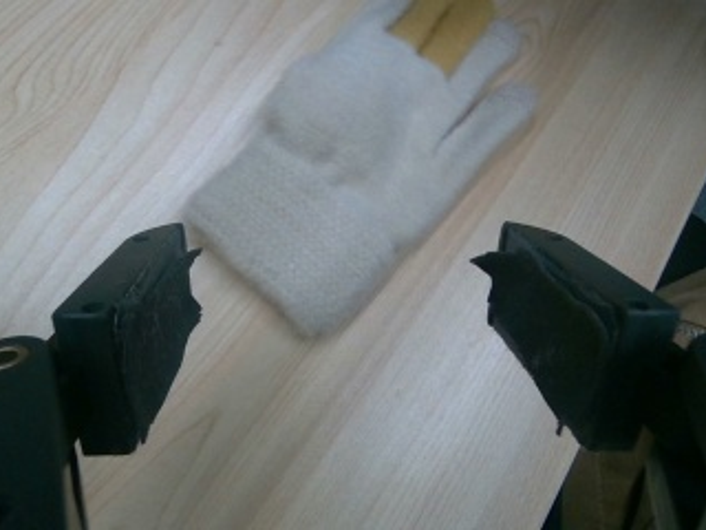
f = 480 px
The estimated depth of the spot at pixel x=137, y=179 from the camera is 8 in.
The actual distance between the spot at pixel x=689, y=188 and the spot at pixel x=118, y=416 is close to 11 in.
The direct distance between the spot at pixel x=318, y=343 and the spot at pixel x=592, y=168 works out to 6 in.
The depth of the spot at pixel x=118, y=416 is 3 in.
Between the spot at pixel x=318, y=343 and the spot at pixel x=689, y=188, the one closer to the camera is the spot at pixel x=318, y=343.
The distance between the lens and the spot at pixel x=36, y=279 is 7 in.
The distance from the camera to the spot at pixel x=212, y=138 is 8 in.
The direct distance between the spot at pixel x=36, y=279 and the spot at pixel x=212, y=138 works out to 4 in.
